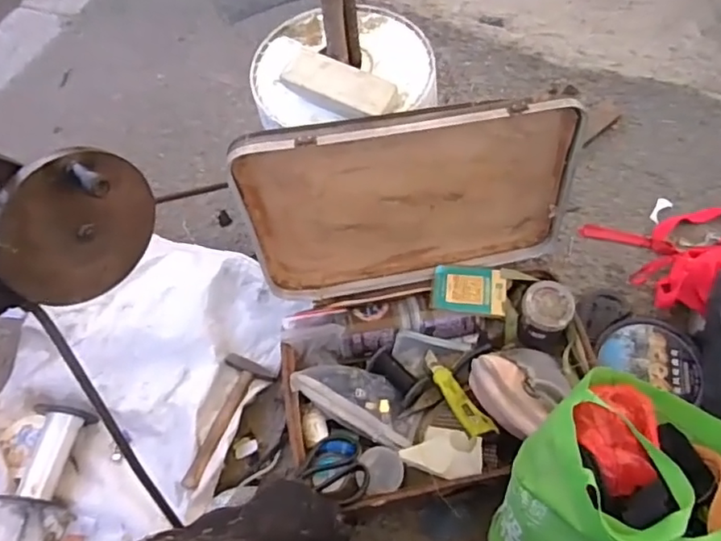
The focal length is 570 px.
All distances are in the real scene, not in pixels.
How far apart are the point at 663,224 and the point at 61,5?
1.674 m

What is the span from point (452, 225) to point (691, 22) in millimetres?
1002

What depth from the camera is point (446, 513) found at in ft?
2.847

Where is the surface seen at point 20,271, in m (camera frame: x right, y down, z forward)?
(-0.329, 0.001, 0.596)

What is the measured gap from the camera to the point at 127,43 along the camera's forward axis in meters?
1.541

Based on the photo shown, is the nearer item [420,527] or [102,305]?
[420,527]

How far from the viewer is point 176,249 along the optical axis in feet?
3.658

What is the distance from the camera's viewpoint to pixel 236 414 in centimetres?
95.3

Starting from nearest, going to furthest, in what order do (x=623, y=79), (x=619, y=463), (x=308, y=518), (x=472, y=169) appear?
(x=619, y=463) < (x=308, y=518) < (x=472, y=169) < (x=623, y=79)

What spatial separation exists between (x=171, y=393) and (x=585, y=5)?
1367mm

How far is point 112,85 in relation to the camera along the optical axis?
1448 mm

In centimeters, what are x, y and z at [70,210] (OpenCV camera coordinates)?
(-28.8, -6.0, 60.7)

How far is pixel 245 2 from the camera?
1.506 metres

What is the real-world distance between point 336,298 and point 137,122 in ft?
2.262

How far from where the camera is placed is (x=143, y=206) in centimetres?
68.5

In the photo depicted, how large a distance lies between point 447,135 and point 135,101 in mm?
932

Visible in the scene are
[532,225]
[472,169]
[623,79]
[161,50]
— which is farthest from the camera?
[161,50]

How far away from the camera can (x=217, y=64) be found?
4.658ft

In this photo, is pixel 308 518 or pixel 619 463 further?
pixel 308 518

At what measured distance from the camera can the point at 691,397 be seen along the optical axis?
87.9cm

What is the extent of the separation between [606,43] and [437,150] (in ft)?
2.814

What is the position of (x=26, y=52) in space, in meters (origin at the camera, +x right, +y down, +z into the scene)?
(-0.855, -0.561, 1.570)

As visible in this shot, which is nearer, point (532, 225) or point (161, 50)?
point (532, 225)
